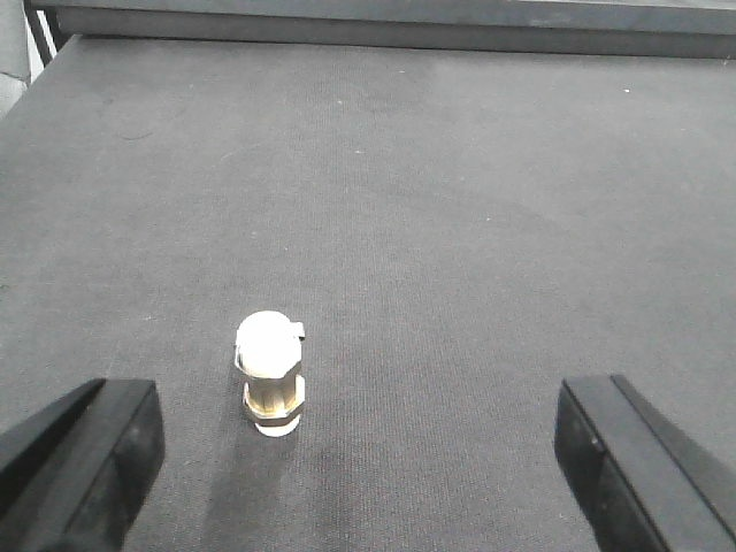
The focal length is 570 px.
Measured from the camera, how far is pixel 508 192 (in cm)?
61.8

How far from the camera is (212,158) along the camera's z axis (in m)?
0.62

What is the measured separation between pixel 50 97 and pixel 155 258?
13.26 inches

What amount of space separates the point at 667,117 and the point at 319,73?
472 millimetres

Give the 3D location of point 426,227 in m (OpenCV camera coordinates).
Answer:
(0.071, -0.024, 0.565)

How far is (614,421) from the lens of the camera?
0.09 m

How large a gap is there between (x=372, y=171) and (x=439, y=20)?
1.149 feet

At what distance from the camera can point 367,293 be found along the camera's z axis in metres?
0.49

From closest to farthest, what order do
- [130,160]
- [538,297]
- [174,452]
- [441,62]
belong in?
[174,452] → [538,297] → [130,160] → [441,62]

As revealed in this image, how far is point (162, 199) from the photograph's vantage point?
56.6 cm

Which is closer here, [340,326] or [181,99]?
[340,326]

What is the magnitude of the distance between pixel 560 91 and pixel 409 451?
602 mm

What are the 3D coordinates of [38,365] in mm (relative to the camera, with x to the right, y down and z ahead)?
(-230, 83, 416)

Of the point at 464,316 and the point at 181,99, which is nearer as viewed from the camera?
the point at 464,316

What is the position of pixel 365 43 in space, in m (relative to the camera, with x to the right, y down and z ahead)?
(0.016, -0.314, 0.861)

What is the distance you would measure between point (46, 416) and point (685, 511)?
0.315 ft

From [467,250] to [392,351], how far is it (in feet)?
0.48

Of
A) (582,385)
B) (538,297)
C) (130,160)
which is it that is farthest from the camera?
(130,160)

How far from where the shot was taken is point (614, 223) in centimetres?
59.0

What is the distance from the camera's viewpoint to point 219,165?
2.024ft

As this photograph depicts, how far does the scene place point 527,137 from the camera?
704 mm

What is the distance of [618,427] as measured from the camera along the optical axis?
0.297ft

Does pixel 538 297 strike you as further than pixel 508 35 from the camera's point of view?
No
